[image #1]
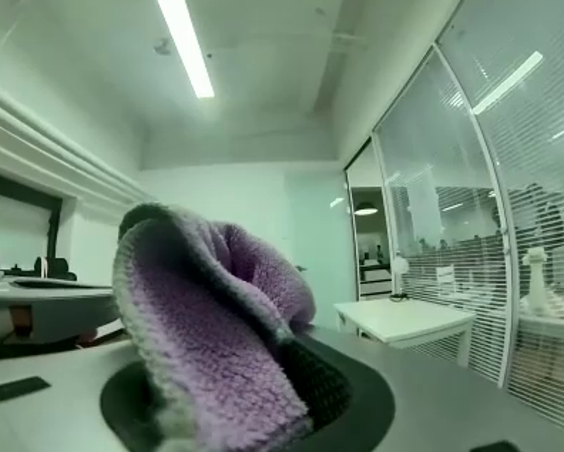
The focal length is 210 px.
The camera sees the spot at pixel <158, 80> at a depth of 2.0 m.
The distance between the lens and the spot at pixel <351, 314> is 1.4 m.
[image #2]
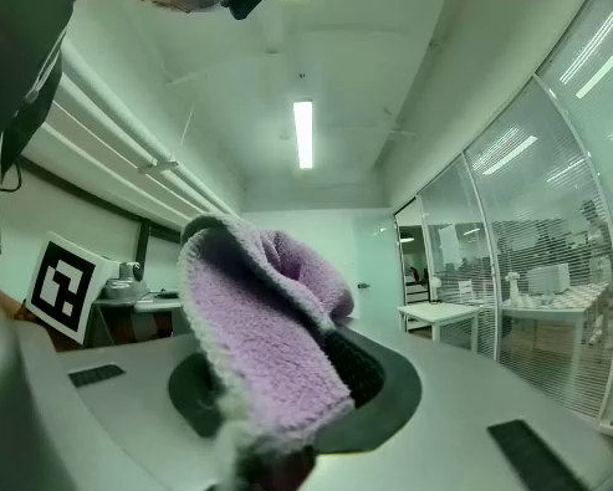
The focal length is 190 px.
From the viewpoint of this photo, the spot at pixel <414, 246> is 3.3 m away.
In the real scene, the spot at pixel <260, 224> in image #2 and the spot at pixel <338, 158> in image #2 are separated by 1.9 m, point to point.
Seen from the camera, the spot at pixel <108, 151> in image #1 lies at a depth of 2.1 m.
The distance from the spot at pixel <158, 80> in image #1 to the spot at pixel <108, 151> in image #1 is 1.1 m.
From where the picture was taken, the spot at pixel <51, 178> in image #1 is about 1.3 m away.
